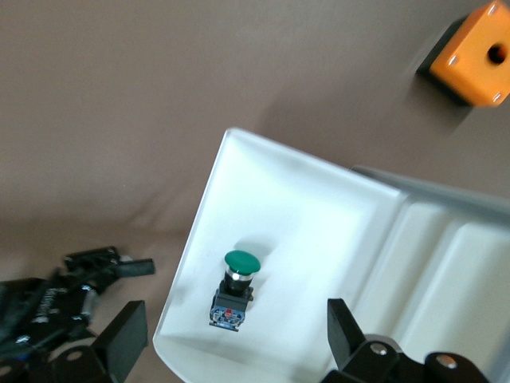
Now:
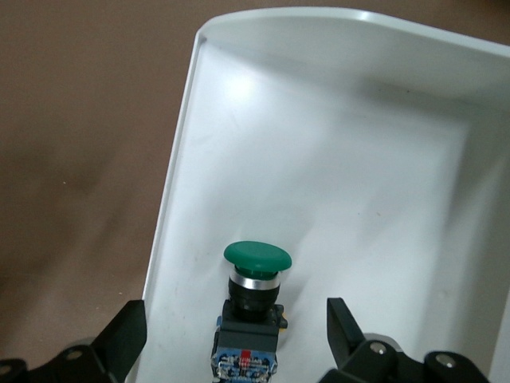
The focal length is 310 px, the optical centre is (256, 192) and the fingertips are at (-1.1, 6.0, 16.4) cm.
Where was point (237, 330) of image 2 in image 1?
[226, 298]
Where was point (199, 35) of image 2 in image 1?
[227, 131]
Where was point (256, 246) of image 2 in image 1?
[243, 256]
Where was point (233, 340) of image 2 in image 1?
[223, 303]
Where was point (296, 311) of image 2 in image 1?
[259, 292]
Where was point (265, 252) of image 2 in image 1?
[247, 261]
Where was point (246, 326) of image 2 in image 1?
[231, 297]
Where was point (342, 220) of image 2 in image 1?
[294, 247]
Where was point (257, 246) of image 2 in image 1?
[243, 256]
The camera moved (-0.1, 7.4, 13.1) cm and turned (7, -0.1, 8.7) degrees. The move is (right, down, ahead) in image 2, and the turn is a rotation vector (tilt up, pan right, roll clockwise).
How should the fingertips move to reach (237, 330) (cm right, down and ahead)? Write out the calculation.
In image 1: (226, 298)
Lens distortion: small
With the camera's turn undone = (226, 298) rotated by (-7, 0.1, -8.7) degrees = (245, 346)
Disparity in y = 346 - 330 = 16 px
Pixels from centre = 346 - 192 = 154 px
Depth = (focal length * move down - pixels from centre * move ahead) / disparity = (310 * 7.4 - 154 * 13.1) / 16 = (2294 - 2017.4) / 16 = 276.6 / 16 = 17.3 cm
Right of the camera = (x - centre x) * depth / focal length = (237 - 256) * 17.3 / 310 = -1.1 cm
Down from the camera = (y - centre y) * depth / focal length = (330 - 192) * 17.3 / 310 = 7.7 cm
From the fingertips = (right, down, depth) - fingertips = (-1.1, 7.7, 17.3) - (-1.1, 6.0, 16.4) = (0.0, 1.7, 0.9) cm
Between the fingers? maybe
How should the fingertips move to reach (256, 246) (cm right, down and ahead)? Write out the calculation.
In image 1: (243, 256)
Lens distortion: small
With the camera's turn undone = (243, 256) rotated by (-7, 0.1, -8.7) degrees = (256, 298)
Disparity in y = 298 - 246 = 52 px
Pixels from centre = 298 - 192 = 106 px
Depth = (focal length * move down - pixels from centre * move ahead) / disparity = (310 * 7.4 - 106 * 13.1) / 52 = (2294 - 1388.6) / 52 = 905.4 / 52 = 17.4 cm
Right of the camera = (x - centre x) * depth / focal length = (256 - 256) * 17.4 / 310 = 0.0 cm
Down from the camera = (y - centre y) * depth / focal length = (246 - 192) * 17.4 / 310 = 3.0 cm
From the fingertips = (right, down, depth) - fingertips = (0.0, 3.0, 17.4) - (-1.1, 6.0, 16.4) = (1.1, -3.0, 1.0) cm
Between the fingers? no
